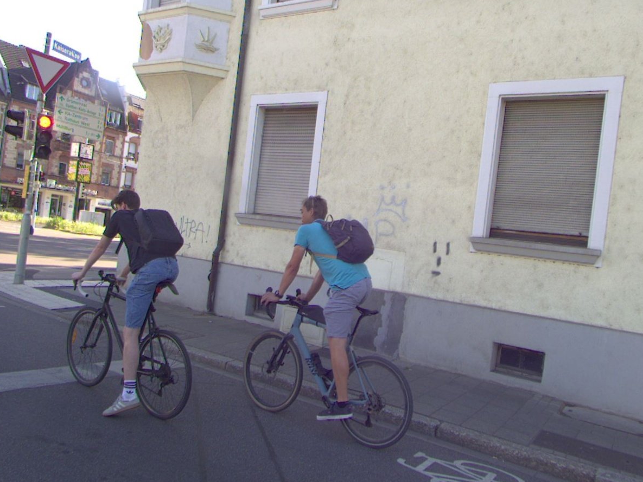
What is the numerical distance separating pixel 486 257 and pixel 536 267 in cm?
62

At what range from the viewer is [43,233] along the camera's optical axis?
28.6 meters

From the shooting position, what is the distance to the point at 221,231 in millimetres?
9012

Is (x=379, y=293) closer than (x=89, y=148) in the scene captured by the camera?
Yes

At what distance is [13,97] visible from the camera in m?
56.5

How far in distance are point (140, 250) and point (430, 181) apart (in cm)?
413

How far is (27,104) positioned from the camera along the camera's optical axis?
188 ft

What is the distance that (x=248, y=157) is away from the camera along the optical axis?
29.4 ft

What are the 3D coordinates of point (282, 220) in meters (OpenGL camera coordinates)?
(-0.60, 0.29, -8.31)

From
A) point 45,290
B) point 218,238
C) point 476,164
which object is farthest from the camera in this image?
point 45,290

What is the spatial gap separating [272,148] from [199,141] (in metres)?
1.52

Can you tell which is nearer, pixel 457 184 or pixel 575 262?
pixel 575 262

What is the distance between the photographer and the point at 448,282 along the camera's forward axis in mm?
6920

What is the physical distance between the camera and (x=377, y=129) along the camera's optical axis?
300 inches

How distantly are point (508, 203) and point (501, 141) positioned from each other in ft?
2.49

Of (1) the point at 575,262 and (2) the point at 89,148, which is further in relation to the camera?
(2) the point at 89,148

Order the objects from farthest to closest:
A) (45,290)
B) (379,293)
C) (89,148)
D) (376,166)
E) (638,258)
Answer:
(89,148) > (45,290) > (376,166) > (638,258) > (379,293)

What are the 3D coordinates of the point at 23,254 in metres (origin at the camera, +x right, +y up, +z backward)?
(-9.23, -0.39, -17.03)

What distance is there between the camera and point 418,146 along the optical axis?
23.9 feet

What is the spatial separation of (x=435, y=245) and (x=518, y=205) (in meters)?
1.15

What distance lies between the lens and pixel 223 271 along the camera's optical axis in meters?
9.01

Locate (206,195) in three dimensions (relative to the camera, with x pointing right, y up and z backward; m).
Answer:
(-2.00, 0.77, -9.46)

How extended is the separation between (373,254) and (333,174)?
3.85m
